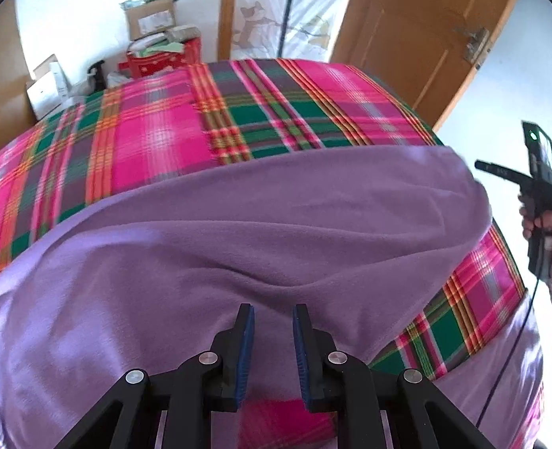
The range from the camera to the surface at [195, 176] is 7.2 inches.
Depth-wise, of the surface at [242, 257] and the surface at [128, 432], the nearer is the surface at [128, 432].
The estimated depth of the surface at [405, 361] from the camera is 5.6 inches.
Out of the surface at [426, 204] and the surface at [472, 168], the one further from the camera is the surface at [472, 168].
